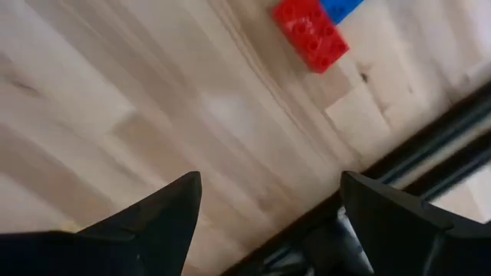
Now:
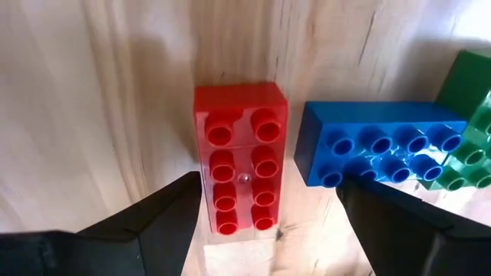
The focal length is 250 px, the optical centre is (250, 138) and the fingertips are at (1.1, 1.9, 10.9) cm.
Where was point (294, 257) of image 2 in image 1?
[389, 91]
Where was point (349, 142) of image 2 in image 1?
out of view
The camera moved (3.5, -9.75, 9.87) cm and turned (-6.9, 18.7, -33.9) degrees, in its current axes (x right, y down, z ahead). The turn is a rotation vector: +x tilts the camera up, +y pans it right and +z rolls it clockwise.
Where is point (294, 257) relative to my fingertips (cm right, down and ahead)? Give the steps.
Match in image 1: (389, 91)
Lens distortion: small
With the camera's turn undone = (389, 91) rotated by (6.9, -18.7, 33.9) degrees = (311, 123)
Disparity in y = 123 - 257 = -134 px
Pixels from centre = 123 - 138 = -15 px
Depth = (focal length * move down - pixels from centre * move ahead) / disparity = (250 * (-9.75) - (-15) * 9.87) / (-134) = (-2437.5 - (-148.05)) / (-134) = -2289.45 / (-134) = 17.1 cm
Right of the camera = (x - centre x) * depth / focal length = (294 - 250) * 17.1 / 250 = 3.0 cm
Down from the camera = (y - centre y) * depth / focal length = (257 - 138) * 17.1 / 250 = 8.1 cm
Offset = (right, down, depth) - fingertips = (3.0, 8.1, 17.1) - (1.1, 1.9, 10.9) = (1.9, 6.2, 6.2) cm
Between the fingers? no
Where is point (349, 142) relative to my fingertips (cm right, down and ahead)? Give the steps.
Match in image 1: out of view, so can't triangulate
Depth ~ 9.3 cm
Right of the camera = (x - centre x) * depth / focal length = (349 - 250) * 9.3 / 250 = 3.7 cm
Down from the camera = (y - centre y) * depth / focal length = (142 - 138) * 9.3 / 250 = 0.1 cm
Offset = (right, down, depth) - fingertips = (3.7, 0.1, 9.3) - (1.1, 1.9, 10.9) = (2.6, -1.8, -1.6) cm
Between the fingers? no
